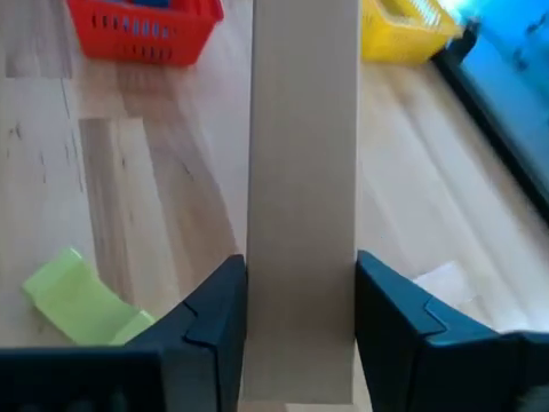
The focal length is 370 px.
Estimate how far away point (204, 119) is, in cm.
30.1
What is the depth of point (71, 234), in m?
0.221
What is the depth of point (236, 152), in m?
0.294
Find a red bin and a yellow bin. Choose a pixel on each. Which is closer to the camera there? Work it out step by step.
Red bin: pixel (127, 32), depth ≈ 28.1 cm
Yellow bin: pixel (408, 26), depth ≈ 38.4 cm
Comparison: 28.1 < 38.4
Closer to the camera: red bin
